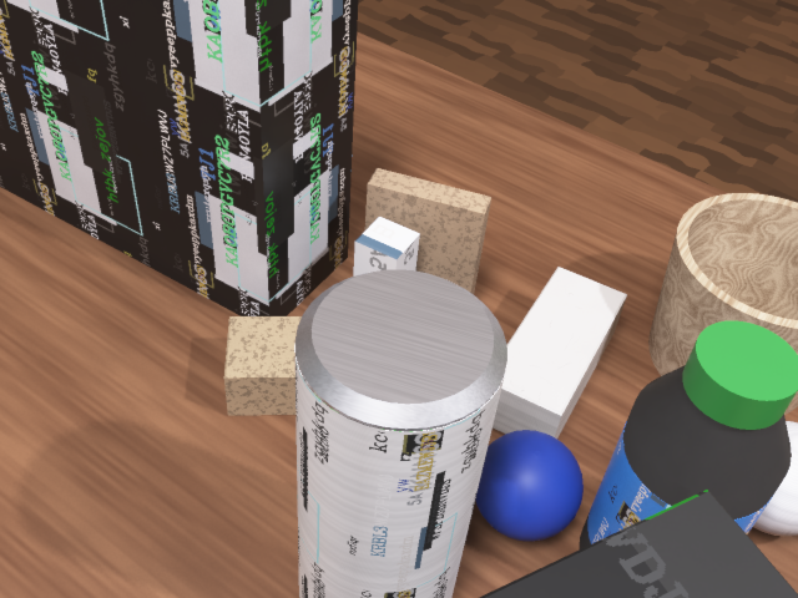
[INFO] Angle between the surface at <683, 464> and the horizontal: 63 degrees
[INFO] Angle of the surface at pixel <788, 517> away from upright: 11 degrees
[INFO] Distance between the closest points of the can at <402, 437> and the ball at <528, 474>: 1.7 centimetres
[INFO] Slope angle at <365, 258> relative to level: 90 degrees
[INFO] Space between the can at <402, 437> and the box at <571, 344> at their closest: 6.0 centimetres
